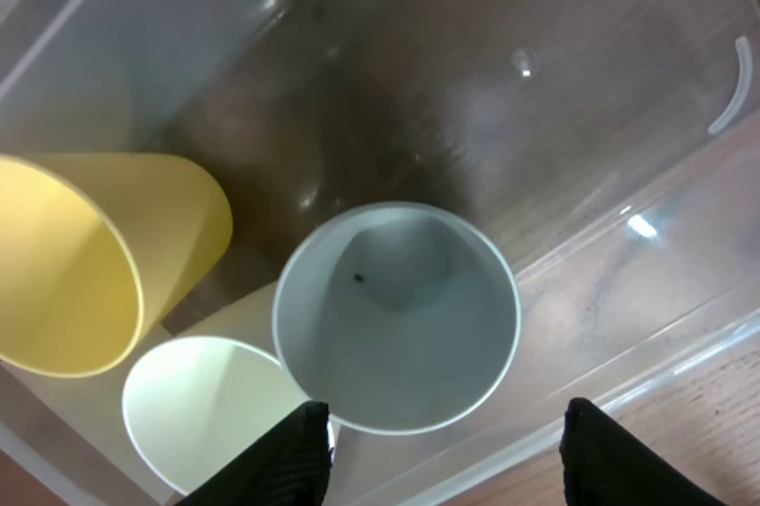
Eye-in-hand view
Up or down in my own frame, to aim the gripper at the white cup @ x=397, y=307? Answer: You'd move down.
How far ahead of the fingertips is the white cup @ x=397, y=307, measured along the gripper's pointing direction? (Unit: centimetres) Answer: Approximately 12.5 cm.
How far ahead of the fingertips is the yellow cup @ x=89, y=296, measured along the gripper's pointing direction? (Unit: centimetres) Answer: Approximately 7.8 cm.
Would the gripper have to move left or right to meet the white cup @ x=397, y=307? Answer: Left, as far as I can tell.
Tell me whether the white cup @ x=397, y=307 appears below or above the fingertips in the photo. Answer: In the photo, the white cup @ x=397, y=307 is above the fingertips.
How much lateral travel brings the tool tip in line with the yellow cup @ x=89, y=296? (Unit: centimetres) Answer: 12.9 cm left, roughly.
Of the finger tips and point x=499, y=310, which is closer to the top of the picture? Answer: Point x=499, y=310 is nearer the top of the picture than the finger tips.
